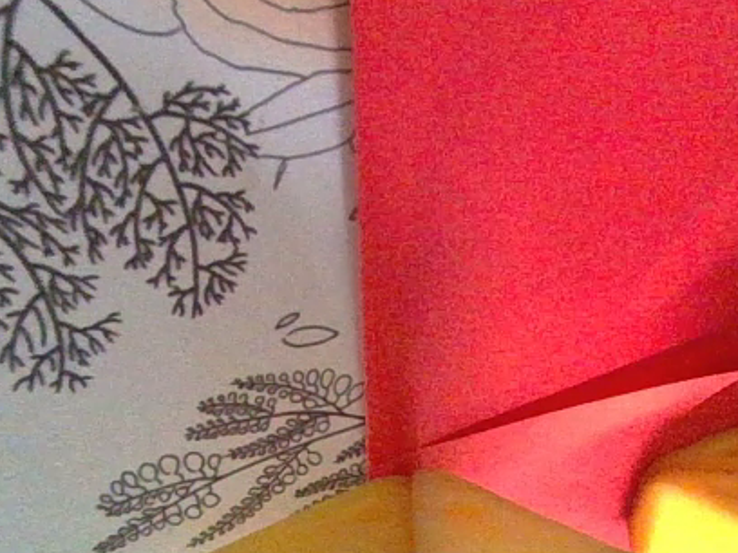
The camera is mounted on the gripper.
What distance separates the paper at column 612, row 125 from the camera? 0.082 meters
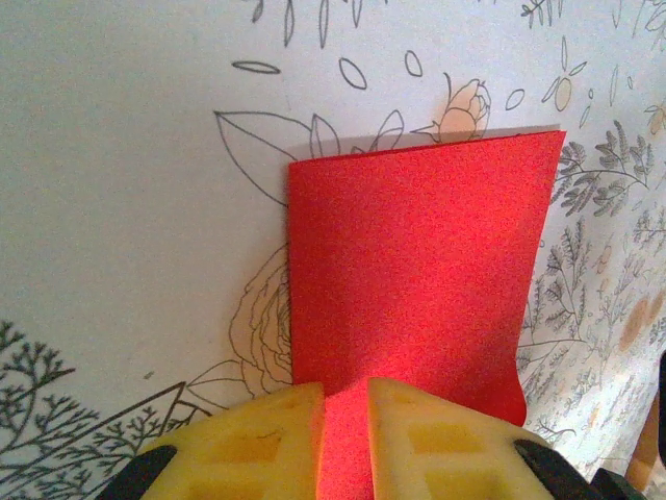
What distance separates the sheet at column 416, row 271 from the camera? 0.099 meters
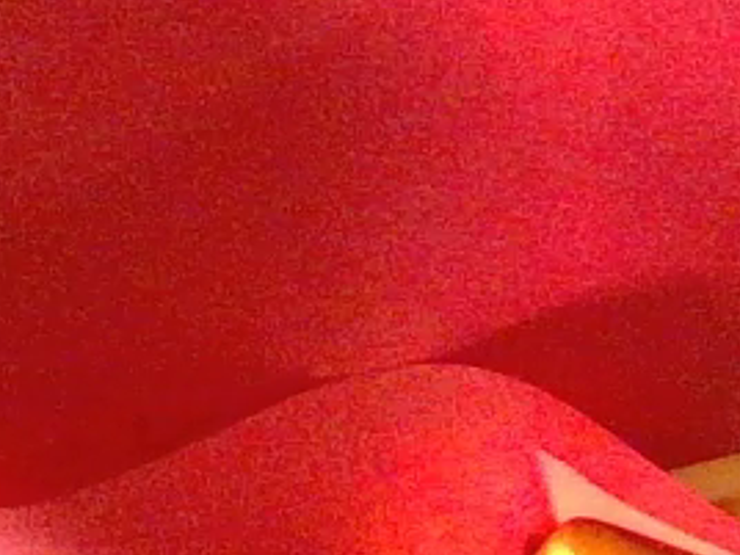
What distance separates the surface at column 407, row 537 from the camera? 0.102 meters
